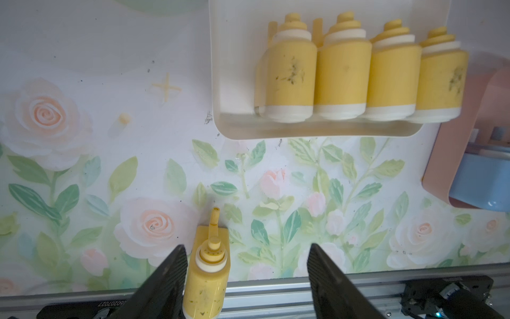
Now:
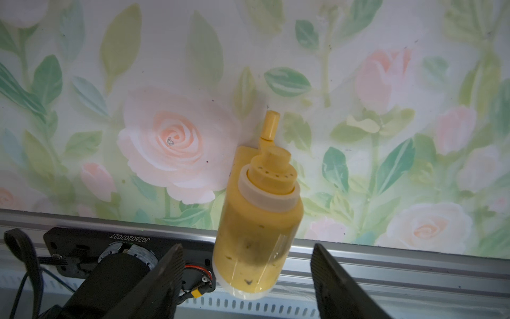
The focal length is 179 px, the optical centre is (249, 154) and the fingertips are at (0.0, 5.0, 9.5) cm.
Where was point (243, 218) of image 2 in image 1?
[197, 278]
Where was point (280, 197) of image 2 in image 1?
[216, 263]
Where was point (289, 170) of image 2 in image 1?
[219, 249]
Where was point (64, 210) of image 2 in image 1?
[59, 289]
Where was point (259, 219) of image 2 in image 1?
[205, 277]
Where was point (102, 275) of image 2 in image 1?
out of view
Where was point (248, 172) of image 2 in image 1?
[200, 252]
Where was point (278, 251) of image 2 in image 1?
[218, 293]
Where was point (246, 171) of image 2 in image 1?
[199, 251]
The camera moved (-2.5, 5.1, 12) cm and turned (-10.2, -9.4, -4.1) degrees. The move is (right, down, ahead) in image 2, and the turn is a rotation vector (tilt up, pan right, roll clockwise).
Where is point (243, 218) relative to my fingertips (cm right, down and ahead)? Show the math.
In image 1: (197, 278)
Lens distortion: small
With the camera's turn undone = (197, 278) rotated by (10.2, 9.4, 4.1) degrees = (225, 230)
Disparity in x = 225 - 243 = -18 px
Pixels from centre = 225 - 249 = -24 px
Depth = (focal length × move right - pixels from centre × move ahead) / disparity = (179 × (-2.5) - (-24) × 12) / (-18) = (-447.5 - (-288)) / (-18) = -159.5 / (-18) = 8.9 cm
Right of the camera ≈ -0.3 cm
Down from the camera ≈ 3.0 cm
From the fingertips = (right, down, depth) - fingertips = (-0.3, 3.0, 8.9) - (0.0, 5.0, 9.5) = (-0.3, -2.0, -0.6) cm
Would the fingertips close on that exact spot? no
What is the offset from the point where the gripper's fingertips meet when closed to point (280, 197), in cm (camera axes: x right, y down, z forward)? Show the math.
In image 1: (216, 263)
Lens distortion: small
With the camera's turn undone = (216, 263) rotated by (10.2, 9.4, 4.1) degrees = (241, 220)
Disparity in x = 241 - 280 = -39 px
Pixels from centre = 241 - 249 = -8 px
Depth = (focal length × move right - pixels from centre × move ahead) / disparity = (179 × (-2.5) - (-8) × 12) / (-39) = (-447.5 - (-96)) / (-39) = -351.5 / (-39) = 9.0 cm
Right of the camera ≈ 1.6 cm
Down from the camera ≈ 2.0 cm
From the fingertips = (right, down, depth) - fingertips = (1.6, 2.0, 9.0) - (0.0, 5.0, 9.5) = (1.6, -3.0, -0.5) cm
Would the fingertips close on that exact spot? no
